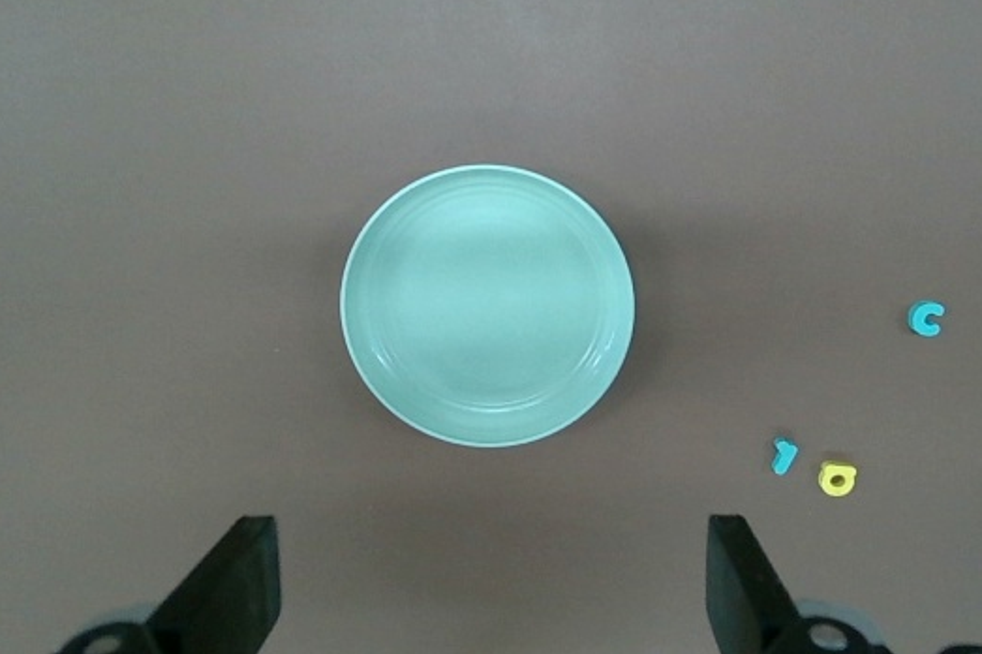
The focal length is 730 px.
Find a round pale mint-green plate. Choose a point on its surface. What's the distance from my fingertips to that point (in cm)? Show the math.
Where the fingertips would meet: pixel (495, 531), depth ≈ 16.4 cm
Round pale mint-green plate: pixel (487, 299), depth ≈ 51.1 cm
Ahead = object depth - fingertip depth = 51.1 - 16.4 = 34.7 cm
Right of the fingertips ≈ -2.7 cm
Down from the fingertips ≈ -3.2 cm
Distance = √(ahead² + right² + down²) = √(34.7² + (-2.7)² + (-3.2)²) = 35.0 cm
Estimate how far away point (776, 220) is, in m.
0.506
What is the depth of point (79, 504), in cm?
54.2
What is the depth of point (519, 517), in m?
0.549
